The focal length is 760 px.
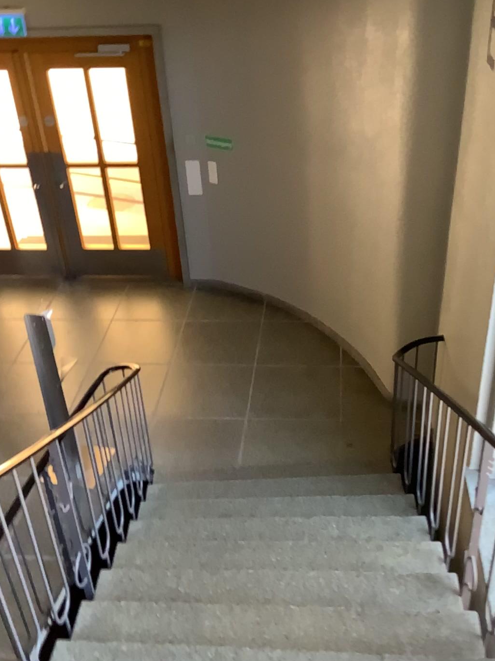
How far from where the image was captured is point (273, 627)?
2969 millimetres

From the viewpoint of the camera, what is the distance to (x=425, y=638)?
113 inches

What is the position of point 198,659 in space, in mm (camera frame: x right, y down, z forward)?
(-176, 1167, 2747)

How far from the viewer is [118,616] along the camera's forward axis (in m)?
3.13

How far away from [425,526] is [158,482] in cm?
168

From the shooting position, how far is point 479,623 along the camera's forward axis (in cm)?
298

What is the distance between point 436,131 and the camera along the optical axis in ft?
15.2

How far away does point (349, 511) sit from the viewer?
14.0 feet

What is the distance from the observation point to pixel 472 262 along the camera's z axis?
3838 millimetres

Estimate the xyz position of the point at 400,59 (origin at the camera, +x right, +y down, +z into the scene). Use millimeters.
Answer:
(947, -1681, 4674)

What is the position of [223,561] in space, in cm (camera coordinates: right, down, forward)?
(-11, 109, 362)

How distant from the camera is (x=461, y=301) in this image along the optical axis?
4034 mm

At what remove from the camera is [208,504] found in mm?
4414
